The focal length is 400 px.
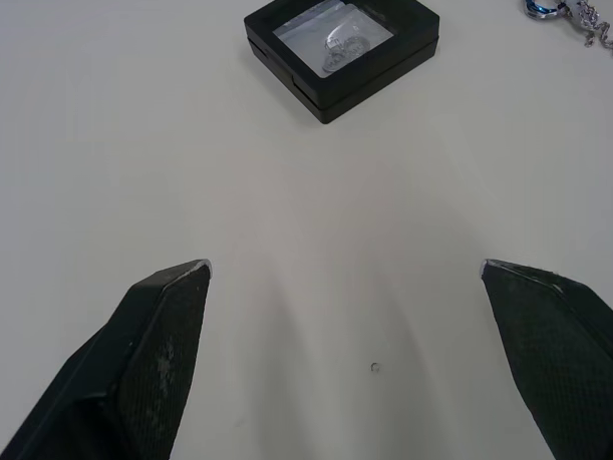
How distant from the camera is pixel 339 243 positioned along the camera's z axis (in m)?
0.154

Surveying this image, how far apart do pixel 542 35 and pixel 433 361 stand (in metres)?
0.160

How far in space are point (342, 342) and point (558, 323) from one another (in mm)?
79

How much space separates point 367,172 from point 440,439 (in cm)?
10.2

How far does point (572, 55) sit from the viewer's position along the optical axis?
0.571ft

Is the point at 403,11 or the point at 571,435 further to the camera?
the point at 403,11

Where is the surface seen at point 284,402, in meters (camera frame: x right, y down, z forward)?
(-0.007, 0.058, 0.132)

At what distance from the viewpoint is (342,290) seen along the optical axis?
0.146 m

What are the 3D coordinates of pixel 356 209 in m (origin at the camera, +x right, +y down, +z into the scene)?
(0.020, -0.008, 0.159)

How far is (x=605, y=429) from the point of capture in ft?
0.194

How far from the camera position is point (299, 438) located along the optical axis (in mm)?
127

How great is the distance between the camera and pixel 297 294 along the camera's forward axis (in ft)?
0.484

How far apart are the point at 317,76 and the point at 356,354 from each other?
117 mm

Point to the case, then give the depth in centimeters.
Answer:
(340, 45), 19.2 centimeters

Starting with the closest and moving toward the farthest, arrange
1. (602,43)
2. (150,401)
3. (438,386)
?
(150,401), (438,386), (602,43)

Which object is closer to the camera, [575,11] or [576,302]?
[576,302]

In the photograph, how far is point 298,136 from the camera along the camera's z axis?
183mm

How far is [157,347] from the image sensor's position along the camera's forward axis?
0.217 ft
